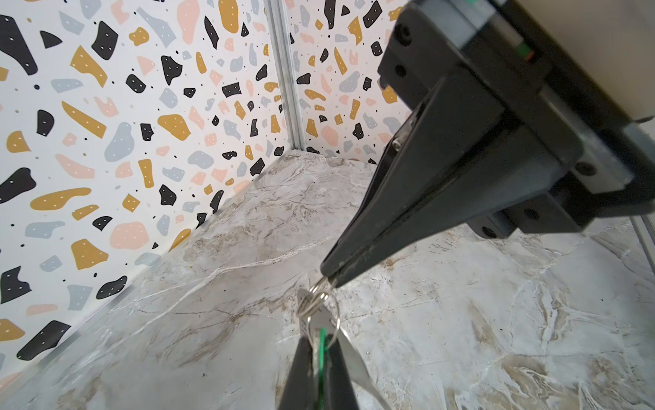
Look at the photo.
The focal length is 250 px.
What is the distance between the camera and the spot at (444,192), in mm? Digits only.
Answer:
85
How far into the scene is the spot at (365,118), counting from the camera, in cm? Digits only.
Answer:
67.2
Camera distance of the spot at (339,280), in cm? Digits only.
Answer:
9.8
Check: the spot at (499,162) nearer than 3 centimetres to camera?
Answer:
No
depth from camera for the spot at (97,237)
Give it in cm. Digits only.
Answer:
39.3
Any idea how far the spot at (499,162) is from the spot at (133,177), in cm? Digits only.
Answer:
52.5
